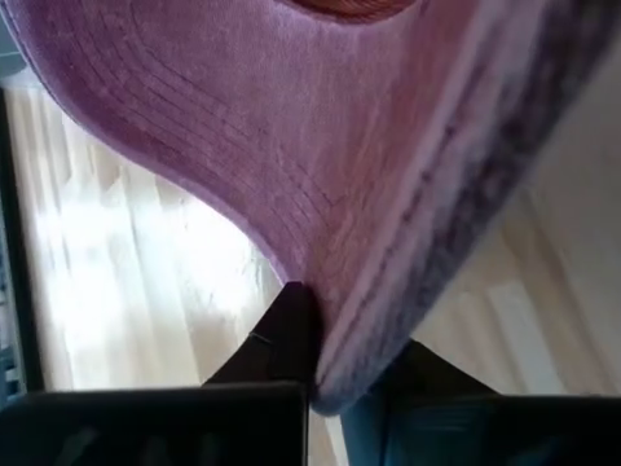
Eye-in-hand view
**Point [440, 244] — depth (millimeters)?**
60 millimeters

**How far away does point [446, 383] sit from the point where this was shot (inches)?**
2.4 inches

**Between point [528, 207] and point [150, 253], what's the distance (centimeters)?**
22.2 centimeters

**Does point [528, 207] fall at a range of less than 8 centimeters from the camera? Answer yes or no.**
No

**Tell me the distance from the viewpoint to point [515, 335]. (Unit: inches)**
4.7 inches

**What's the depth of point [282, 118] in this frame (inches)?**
5.0 inches

